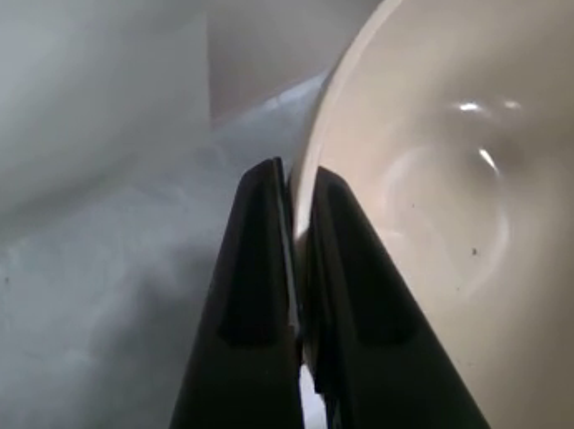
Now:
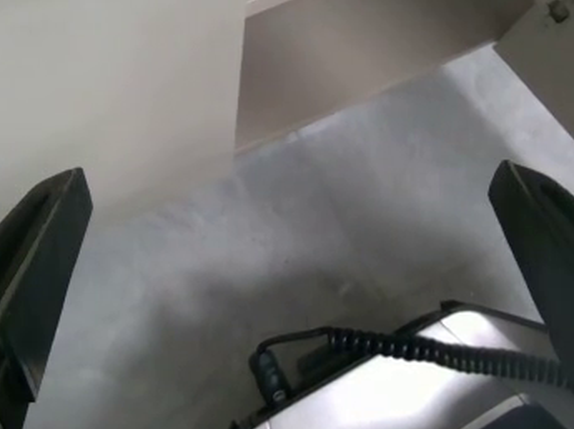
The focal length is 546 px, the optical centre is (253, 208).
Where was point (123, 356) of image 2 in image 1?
[110, 335]
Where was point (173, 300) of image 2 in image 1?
[158, 275]
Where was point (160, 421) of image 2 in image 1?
[151, 398]
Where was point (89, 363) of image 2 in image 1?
[75, 344]
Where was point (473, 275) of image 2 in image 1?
hidden
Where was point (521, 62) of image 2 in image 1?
hidden
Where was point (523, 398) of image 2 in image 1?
hidden
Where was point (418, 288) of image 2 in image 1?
hidden
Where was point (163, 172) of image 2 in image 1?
[135, 145]
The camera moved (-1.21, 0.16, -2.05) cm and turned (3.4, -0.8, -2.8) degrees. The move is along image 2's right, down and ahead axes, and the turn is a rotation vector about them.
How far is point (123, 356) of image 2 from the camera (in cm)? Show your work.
Same point in image 1: (110, 335)
Lens distortion: small
Without the rotation = (110, 335) rotated by (-3.4, 0.8, 2.8) degrees = (109, 362)
Shift in x = 109 - 123 = -14 px
Pixels from centre = 109 - 253 = -144 px
Depth = (focal length * move right - pixels from centre * move ahead) / shift = (546 * (-1.21) - (-144) * (-2.05)) / (-14) = (-660.66 - 295.2) / (-14) = -955.86 / (-14) = 68.3 cm
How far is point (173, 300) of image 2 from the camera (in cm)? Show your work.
Same point in image 1: (158, 275)
Lens distortion: small
Without the rotation = (158, 275) rotated by (-3.4, 0.8, 2.8) degrees = (161, 303)
Shift in x = 161 - 173 = -12 px
Pixels from centre = 161 - 253 = -92 px
Depth = (focal length * move right - pixels from centre * move ahead) / shift = (546 * (-1.21) - (-92) * (-2.05)) / (-12) = (-660.66 - 188.6) / (-12) = -849.26 / (-12) = 70.8 cm
